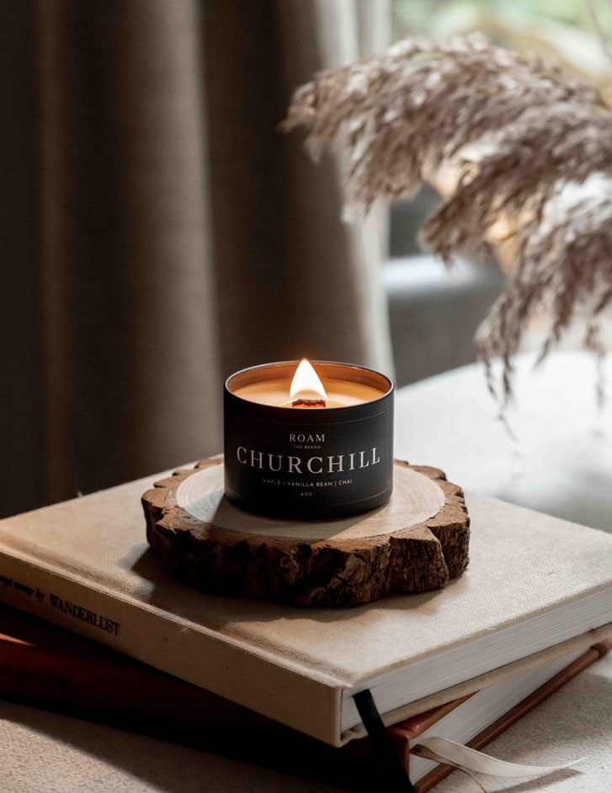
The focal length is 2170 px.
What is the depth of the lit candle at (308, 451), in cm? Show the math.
Opposite edges: (223, 440), (393, 440)
Physical size: about 6.2 cm
Apparent size = 393 - 223 = 170 px
Distance = focal length * physical size / apparent size = 2170 * 6.2 / 170 = 79.1 cm
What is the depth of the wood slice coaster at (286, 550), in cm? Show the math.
Opposite edges: (145, 530), (469, 538)
Physical size: about 11.5 cm
Apparent size = sqrt((469 - 145)^2 + (538 - 530)^2) = 324 px
Distance = focal length * physical size / apparent size = 2170 * 11.5 / 324 = 77.0 cm
